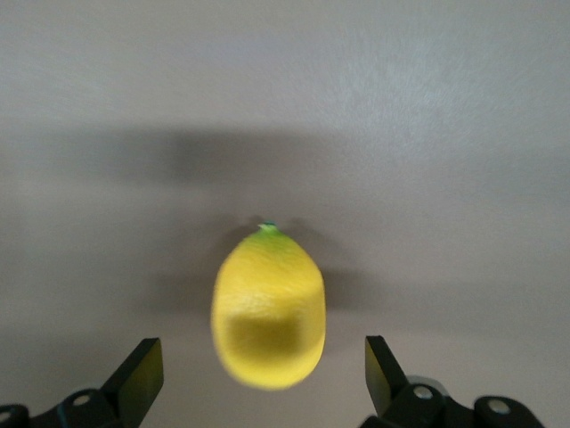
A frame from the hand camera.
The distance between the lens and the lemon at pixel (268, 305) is 17 cm.
